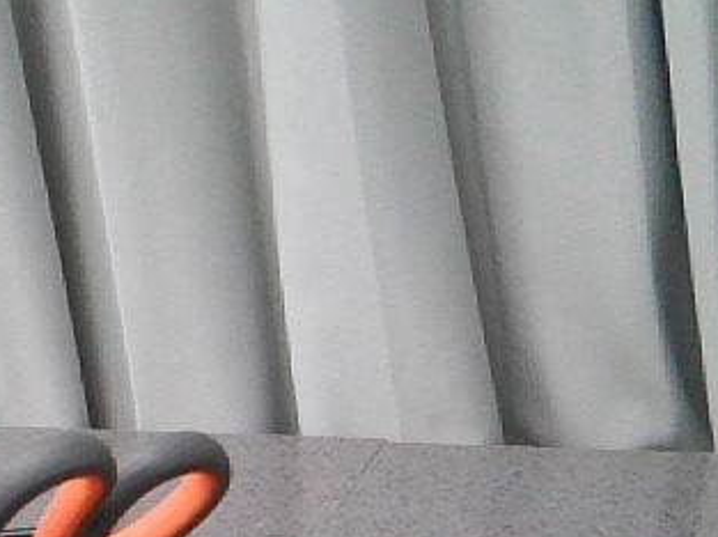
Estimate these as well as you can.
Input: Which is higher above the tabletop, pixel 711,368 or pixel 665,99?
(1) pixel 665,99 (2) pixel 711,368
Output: 1
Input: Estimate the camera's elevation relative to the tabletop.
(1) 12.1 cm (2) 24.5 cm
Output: 2
